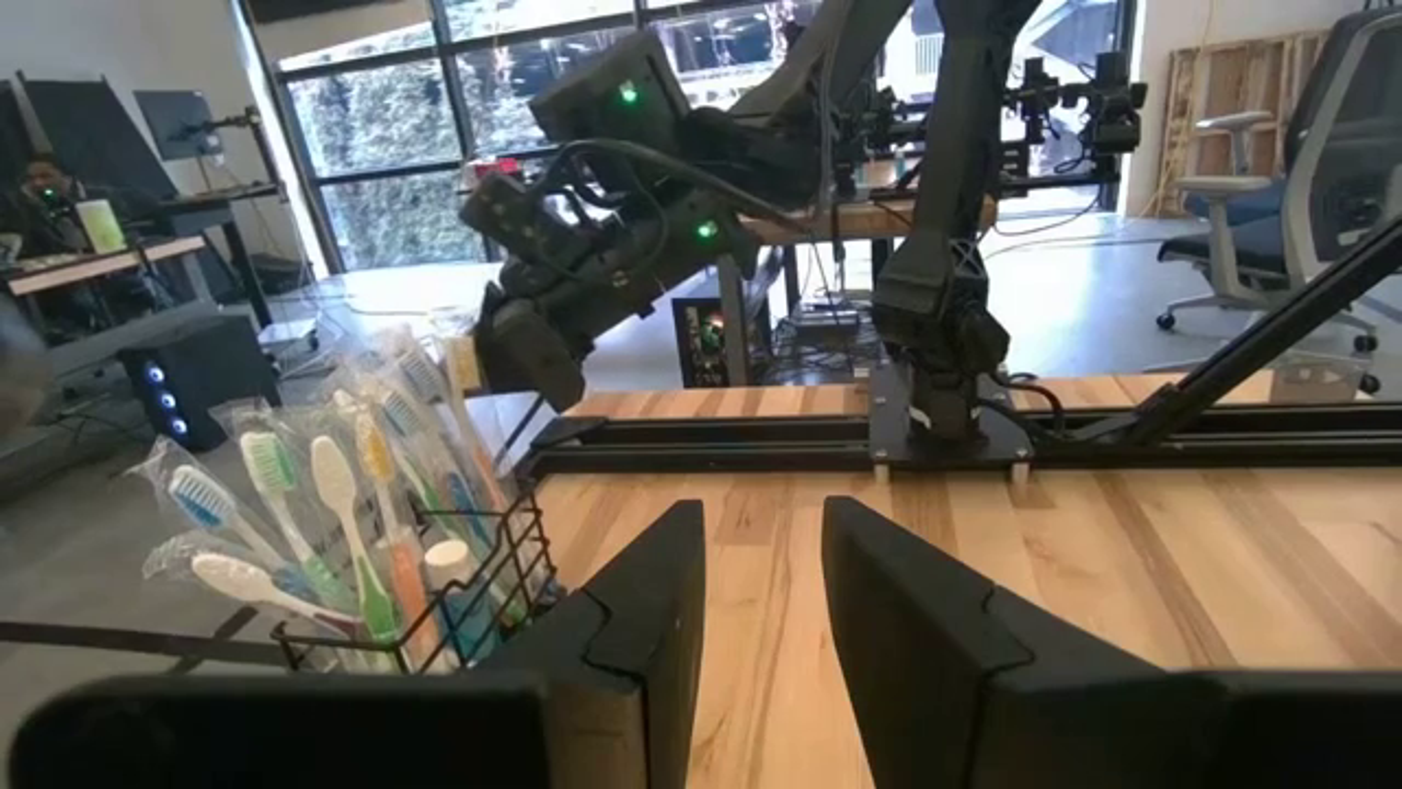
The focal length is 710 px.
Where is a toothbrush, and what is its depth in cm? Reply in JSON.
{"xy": [266, 450], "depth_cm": 31.6}
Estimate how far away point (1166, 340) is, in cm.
265.3
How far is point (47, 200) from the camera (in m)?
3.01
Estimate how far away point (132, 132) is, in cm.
355.0
